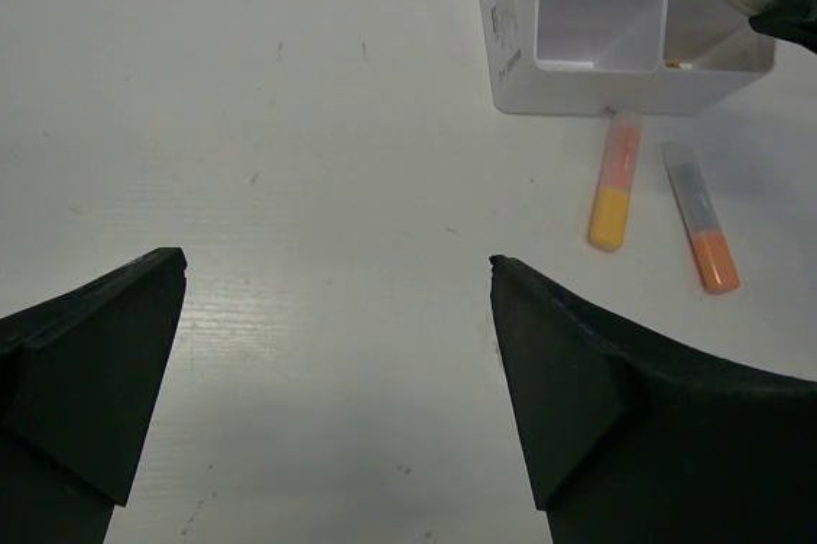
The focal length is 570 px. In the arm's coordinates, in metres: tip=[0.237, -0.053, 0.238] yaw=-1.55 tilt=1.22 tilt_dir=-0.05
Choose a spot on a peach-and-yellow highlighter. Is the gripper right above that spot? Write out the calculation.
Peach-and-yellow highlighter: pixel (615, 183)
Spot straight below the gripper: (283, 341)
Error right in the image: about 0.239 m
Error up in the image: about 0.118 m
Image right, in the arm's axes = (cos(yaw), sin(yaw)) = (cos(-1.55), sin(-1.55)) = (0.021, -1.000)
Image up, in the arm's axes = (-sin(yaw), cos(yaw)) = (1.000, 0.021)
Move = error right * image right + error up * image up = 0.239 * (0.021, -1.000) + 0.118 * (1.000, 0.021) = (0.123, -0.237) m
Goal = tip + move = (0.237, -0.053) + (0.123, -0.237) = (0.360, -0.290) m
Length of the move = sqrt(0.123^2 + (-0.237)^2) = 0.267 m
Lined up (within 0.02 m)? 0.267 >= 0.02, so no
